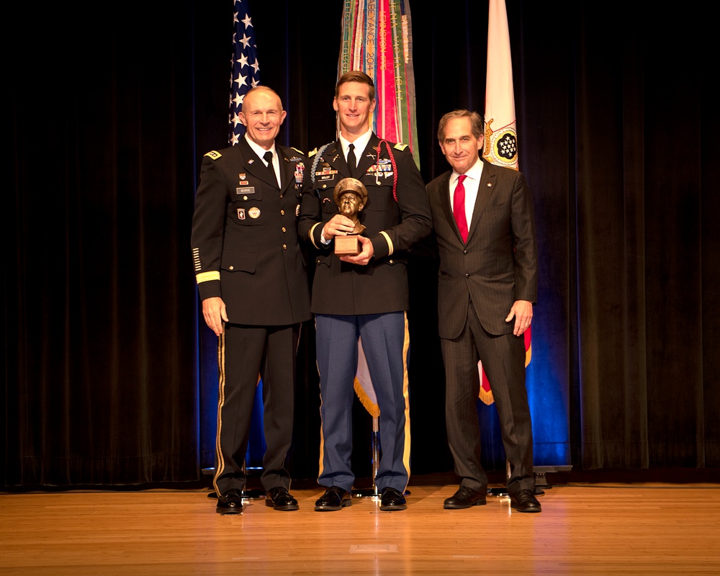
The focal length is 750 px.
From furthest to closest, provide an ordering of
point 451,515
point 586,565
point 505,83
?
point 505,83
point 451,515
point 586,565

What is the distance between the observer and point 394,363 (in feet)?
10.6

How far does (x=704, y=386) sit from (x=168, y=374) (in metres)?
2.89

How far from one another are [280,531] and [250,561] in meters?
0.39

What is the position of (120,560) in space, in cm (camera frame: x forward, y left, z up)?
(256, 82, -93)

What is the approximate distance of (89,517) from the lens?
10.6 ft

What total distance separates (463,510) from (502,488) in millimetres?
396

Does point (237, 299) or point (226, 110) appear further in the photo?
point (226, 110)

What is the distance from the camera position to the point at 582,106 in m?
4.07

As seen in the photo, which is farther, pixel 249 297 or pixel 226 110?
pixel 226 110

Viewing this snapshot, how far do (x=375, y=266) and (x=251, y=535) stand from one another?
3.90ft

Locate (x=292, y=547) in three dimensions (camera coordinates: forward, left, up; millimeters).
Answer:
(2656, 239, -920)

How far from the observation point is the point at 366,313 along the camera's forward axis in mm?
3143

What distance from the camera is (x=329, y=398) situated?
3221 mm

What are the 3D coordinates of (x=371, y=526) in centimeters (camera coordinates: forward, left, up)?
(293, -5, -93)

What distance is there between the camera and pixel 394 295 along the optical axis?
10.4 feet

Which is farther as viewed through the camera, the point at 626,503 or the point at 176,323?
the point at 176,323

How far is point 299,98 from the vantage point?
3.98 m

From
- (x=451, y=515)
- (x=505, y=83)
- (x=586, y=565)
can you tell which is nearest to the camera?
(x=586, y=565)

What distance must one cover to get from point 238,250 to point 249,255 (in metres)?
0.06

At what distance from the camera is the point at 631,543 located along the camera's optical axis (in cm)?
267

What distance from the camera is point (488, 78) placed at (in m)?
3.79

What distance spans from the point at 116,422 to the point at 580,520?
94.2 inches
